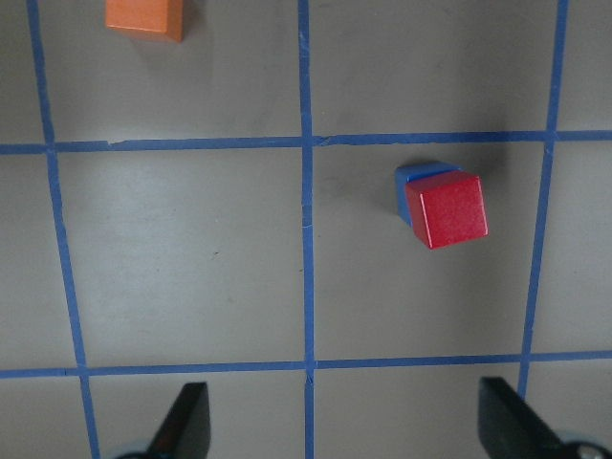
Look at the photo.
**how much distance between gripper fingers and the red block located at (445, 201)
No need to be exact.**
roughly 0.23 m

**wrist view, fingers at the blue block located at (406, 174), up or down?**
Up, in its own frame.

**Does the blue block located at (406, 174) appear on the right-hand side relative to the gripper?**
Yes

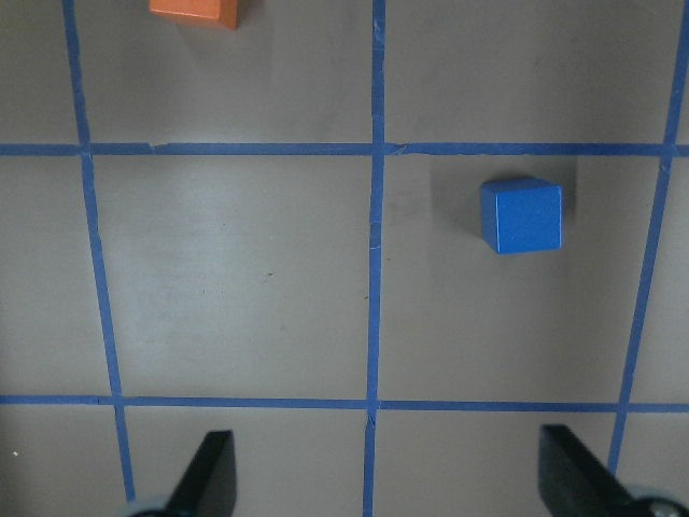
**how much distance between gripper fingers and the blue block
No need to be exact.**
roughly 0.26 m

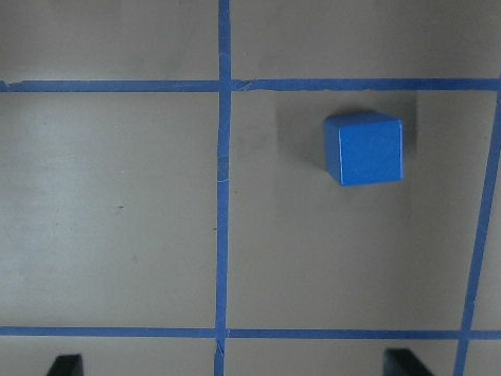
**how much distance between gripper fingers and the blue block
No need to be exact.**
roughly 0.27 m

